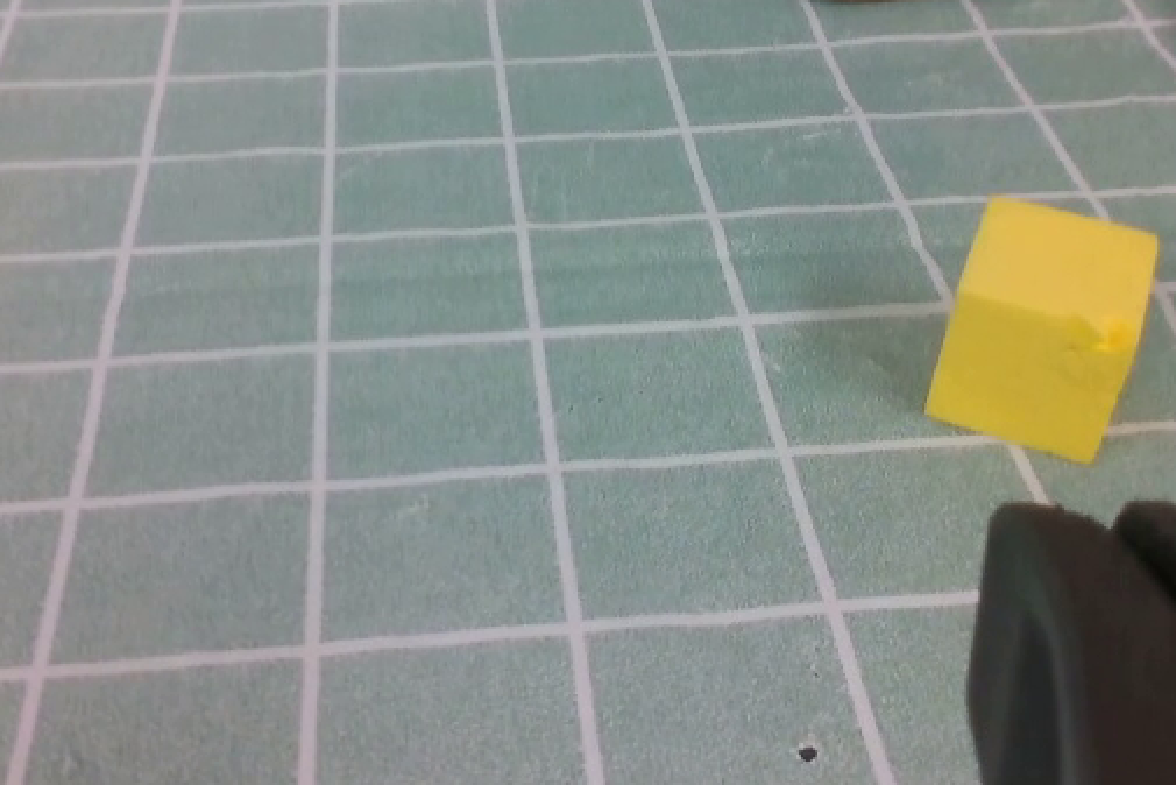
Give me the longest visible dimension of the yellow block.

~4.9 centimeters

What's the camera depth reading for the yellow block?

~27.7 centimeters

